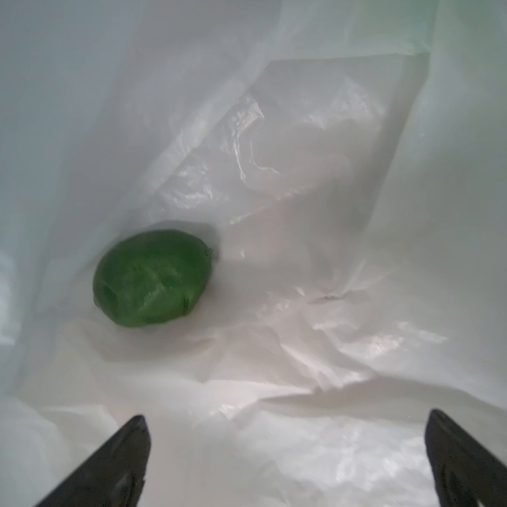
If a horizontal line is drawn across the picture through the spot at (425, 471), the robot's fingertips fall above it.
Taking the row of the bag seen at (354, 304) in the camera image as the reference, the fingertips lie below it.
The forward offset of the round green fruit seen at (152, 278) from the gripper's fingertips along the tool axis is 11.7 cm.
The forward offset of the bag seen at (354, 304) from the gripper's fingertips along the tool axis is 10.9 cm.
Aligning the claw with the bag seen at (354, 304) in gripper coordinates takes 5.3 cm to the right and 3.1 cm down.
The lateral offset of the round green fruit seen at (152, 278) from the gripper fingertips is 9.0 cm to the left.
